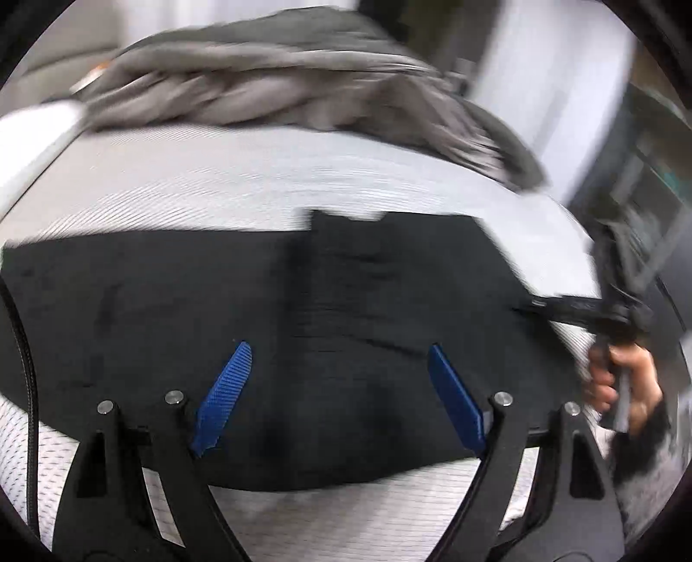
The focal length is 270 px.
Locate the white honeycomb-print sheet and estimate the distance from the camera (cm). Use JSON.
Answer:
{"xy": [268, 182], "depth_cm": 40.7}

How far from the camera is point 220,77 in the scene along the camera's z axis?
43.3 centimetres

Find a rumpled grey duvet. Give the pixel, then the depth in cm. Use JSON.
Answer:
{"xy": [303, 82], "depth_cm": 51.7}

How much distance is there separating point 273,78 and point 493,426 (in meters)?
0.676

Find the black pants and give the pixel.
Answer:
(329,329)

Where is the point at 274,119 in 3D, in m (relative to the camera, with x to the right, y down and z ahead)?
(-0.167, -0.408, 0.599)

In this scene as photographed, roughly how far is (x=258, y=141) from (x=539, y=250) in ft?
2.388

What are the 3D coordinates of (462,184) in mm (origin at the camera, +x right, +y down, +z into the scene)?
(348, -255, 657)

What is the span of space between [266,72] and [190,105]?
0.628 ft

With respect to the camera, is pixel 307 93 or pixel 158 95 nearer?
pixel 158 95

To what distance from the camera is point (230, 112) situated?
498mm

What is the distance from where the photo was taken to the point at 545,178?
2.691 feet

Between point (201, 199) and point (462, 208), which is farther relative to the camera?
point (462, 208)

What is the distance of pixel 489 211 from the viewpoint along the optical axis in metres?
0.580

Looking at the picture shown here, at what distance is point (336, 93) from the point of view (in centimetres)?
57.2

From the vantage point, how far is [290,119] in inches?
24.07

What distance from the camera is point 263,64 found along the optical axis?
1.396 ft

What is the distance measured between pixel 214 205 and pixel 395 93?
0.608 metres

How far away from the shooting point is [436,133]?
71.2cm
